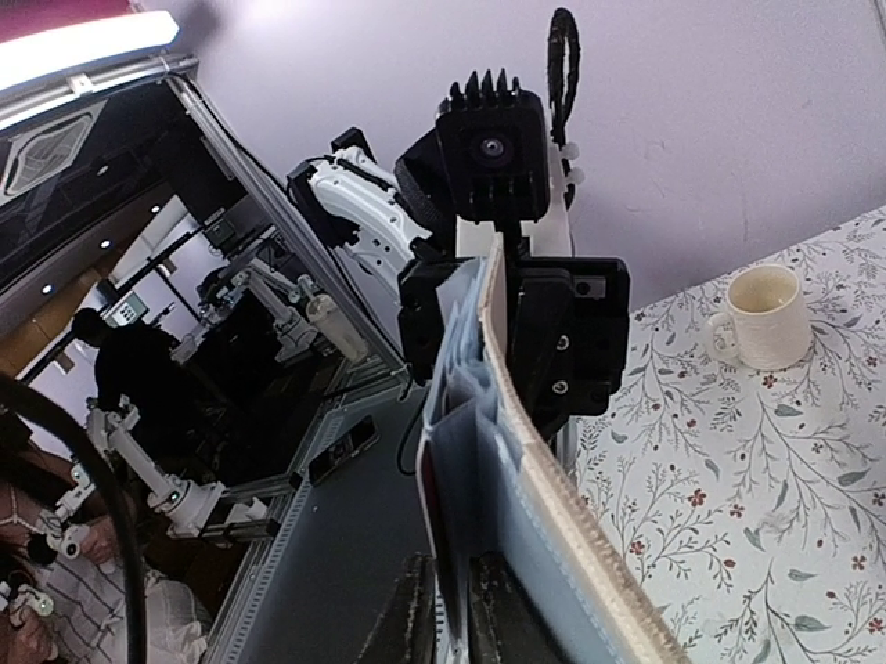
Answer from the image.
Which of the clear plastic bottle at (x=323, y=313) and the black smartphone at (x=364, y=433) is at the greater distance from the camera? clear plastic bottle
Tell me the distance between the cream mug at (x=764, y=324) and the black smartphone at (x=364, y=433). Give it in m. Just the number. 0.675
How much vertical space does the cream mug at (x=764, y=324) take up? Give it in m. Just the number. 0.087
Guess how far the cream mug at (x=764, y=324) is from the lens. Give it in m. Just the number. 0.418
